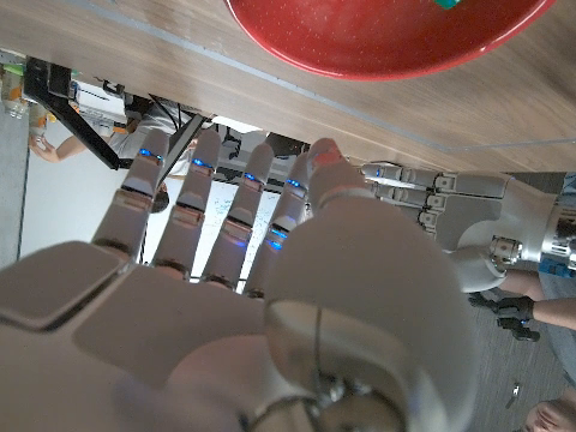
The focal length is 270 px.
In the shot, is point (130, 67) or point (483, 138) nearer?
point (130, 67)

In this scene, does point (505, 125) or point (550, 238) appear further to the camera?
point (505, 125)

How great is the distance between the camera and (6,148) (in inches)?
55.11

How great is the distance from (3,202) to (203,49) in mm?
1943

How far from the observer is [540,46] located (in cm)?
24.7

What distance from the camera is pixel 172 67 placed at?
38.9 cm

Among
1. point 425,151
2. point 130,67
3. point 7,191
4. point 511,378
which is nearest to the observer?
point 130,67

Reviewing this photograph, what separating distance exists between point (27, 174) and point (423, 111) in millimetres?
2398

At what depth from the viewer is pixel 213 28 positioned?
0.281 metres

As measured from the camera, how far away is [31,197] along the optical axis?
1728 millimetres

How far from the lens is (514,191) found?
0.302 metres

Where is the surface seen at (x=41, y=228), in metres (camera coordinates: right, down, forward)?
(-1.800, 0.084, 1.773)

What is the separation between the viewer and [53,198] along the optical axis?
179.0cm

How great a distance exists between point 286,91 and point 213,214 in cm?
182.9

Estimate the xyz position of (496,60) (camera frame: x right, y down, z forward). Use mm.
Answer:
(193, -134, 272)

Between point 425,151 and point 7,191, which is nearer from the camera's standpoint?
point 425,151

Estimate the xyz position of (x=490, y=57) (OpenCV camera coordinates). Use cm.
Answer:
(18.5, -13.5, 26.8)

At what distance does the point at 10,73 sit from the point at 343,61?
133.1 cm

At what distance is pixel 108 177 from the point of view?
76.27 inches

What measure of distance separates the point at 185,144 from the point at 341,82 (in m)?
0.458

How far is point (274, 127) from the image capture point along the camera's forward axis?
62.1 centimetres

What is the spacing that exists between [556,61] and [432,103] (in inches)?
5.03

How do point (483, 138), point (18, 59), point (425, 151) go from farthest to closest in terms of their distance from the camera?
point (18, 59) → point (425, 151) → point (483, 138)
